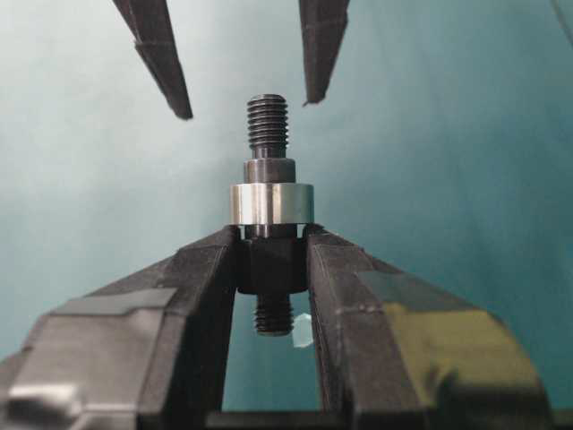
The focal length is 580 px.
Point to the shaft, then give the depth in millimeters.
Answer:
(269, 125), 156 millimeters

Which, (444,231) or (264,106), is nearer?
(264,106)

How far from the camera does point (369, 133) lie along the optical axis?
0.881 ft

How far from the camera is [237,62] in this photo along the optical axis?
0.990 ft

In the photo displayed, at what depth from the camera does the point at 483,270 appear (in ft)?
0.75

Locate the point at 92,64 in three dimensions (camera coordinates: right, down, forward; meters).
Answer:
(-0.103, -0.086, 0.315)

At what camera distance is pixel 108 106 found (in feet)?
0.98

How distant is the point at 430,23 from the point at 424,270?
139mm

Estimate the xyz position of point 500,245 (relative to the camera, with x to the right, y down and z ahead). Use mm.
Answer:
(87, 9, 233)

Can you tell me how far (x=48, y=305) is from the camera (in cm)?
24.5

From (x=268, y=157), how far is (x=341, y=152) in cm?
11.4

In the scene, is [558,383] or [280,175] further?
[558,383]

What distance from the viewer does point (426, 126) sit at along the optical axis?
266 millimetres

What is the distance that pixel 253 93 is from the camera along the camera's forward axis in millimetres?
290

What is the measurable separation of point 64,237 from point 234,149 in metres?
0.09

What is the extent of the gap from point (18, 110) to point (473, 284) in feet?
0.79

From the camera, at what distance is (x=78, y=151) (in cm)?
28.5

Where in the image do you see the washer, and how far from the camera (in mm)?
(269, 204), 153 mm

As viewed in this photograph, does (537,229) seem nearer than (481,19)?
Yes
